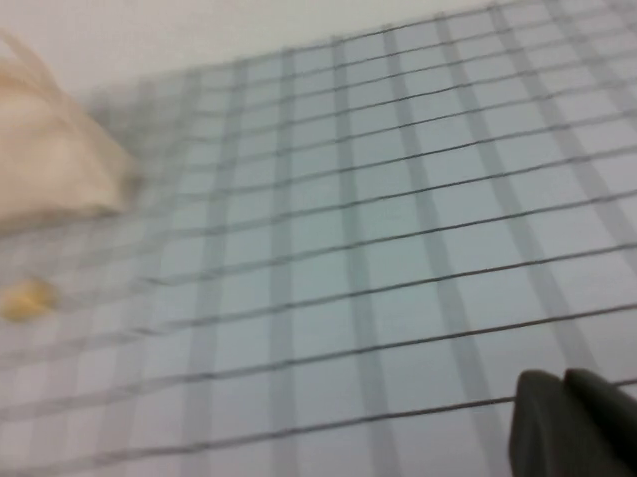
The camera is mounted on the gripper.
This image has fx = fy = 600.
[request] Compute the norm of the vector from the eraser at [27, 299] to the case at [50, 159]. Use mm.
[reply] 106 mm
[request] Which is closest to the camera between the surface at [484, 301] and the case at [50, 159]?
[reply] The surface at [484, 301]
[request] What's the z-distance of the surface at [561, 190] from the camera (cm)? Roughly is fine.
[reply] 37 cm
